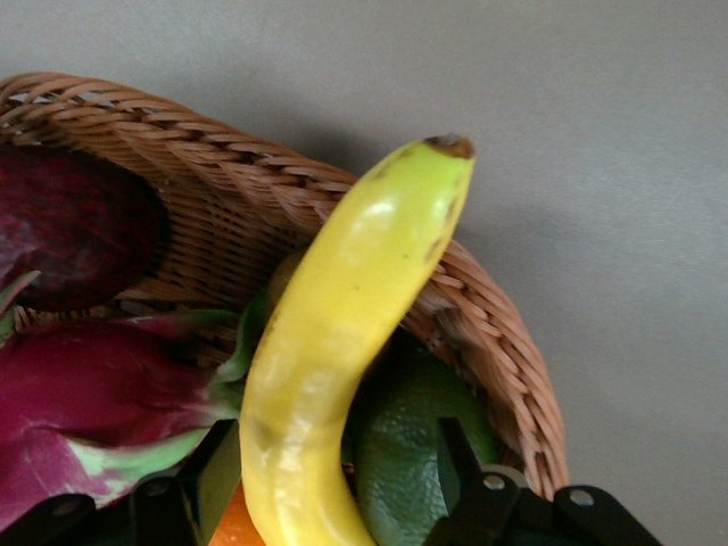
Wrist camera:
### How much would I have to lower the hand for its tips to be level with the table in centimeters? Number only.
8

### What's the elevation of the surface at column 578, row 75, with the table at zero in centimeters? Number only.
0

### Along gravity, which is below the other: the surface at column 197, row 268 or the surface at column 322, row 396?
surface at column 197, row 268

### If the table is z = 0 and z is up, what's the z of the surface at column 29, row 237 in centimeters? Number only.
8

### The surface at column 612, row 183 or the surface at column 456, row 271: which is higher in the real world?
surface at column 456, row 271

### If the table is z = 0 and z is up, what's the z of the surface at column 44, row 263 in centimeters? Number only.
8

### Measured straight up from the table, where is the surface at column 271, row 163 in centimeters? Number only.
7

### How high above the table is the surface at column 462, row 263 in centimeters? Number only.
7

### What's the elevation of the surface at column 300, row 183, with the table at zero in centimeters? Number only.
6

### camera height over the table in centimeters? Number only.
22

